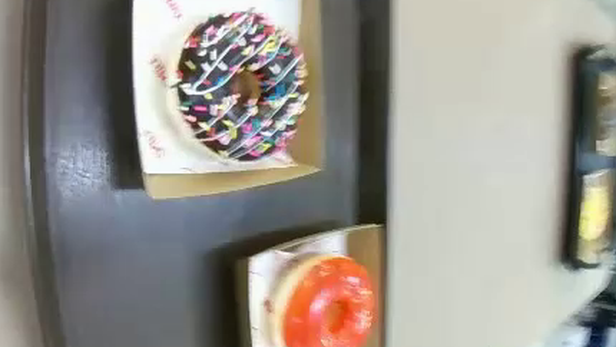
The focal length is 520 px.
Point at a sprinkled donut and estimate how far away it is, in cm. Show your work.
Pixel: (241, 72)
Opposite edges: (236, 12), (245, 161)
Apparent size = sqrt((245 - 236)^2 + (161 - 12)^2) = 149 px
Actual size ≈ 9.1 cm
Depth = focal length * actual size / apparent size = 520 * 9.1 / 149 = 31.8 cm
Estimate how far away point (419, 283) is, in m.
0.531
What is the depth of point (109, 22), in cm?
26.6
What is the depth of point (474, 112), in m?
0.574
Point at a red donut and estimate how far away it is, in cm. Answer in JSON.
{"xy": [324, 301], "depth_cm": 37.5}
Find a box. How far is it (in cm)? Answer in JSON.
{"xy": [181, 168], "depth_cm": 30.5}
